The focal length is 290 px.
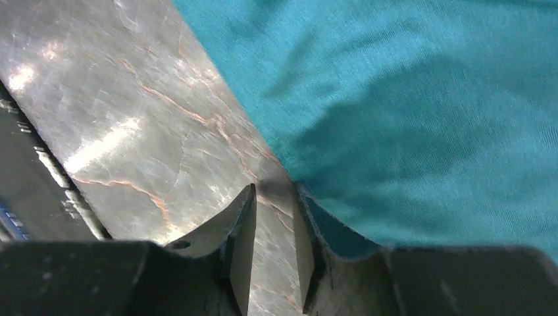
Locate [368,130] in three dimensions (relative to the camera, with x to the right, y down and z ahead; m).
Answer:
(0.043, -0.013, 0.133)

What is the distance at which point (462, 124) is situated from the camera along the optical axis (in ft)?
0.413

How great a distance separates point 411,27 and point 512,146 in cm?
7.0

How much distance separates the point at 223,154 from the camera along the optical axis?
6.14 inches

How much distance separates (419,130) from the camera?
12.9 centimetres

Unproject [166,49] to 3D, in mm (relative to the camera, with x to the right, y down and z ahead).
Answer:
(-58, -57, 146)

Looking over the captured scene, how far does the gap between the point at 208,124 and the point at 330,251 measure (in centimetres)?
11.0

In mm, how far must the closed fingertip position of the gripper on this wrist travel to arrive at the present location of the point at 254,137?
30

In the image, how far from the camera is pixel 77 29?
0.154m

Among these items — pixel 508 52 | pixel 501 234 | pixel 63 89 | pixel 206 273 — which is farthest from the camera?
pixel 63 89

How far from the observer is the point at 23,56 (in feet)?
0.542

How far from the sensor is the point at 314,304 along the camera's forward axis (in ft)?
0.233

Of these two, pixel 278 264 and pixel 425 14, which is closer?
pixel 425 14

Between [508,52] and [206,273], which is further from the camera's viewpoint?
[508,52]

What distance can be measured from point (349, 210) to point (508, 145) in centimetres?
7.6

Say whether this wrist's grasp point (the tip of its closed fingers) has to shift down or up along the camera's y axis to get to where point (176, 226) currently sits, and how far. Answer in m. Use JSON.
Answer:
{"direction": "down", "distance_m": 0.025}

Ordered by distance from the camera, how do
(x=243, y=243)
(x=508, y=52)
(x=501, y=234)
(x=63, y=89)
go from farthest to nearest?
(x=63, y=89)
(x=501, y=234)
(x=508, y=52)
(x=243, y=243)

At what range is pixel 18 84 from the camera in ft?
0.563

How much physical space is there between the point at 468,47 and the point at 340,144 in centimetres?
6.6

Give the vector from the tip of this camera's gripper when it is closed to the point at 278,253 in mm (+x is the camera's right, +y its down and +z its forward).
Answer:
(2, 39, 17)

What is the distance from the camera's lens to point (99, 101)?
0.535ft

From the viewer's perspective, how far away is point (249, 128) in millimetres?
149

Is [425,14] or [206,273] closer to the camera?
[206,273]

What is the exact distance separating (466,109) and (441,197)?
4.2cm

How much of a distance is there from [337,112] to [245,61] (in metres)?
0.051

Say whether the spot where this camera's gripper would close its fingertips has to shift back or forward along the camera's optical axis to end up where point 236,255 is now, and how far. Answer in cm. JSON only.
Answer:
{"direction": "back", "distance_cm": 7.1}

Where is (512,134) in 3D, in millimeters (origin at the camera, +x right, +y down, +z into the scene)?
(103, -11, 124)
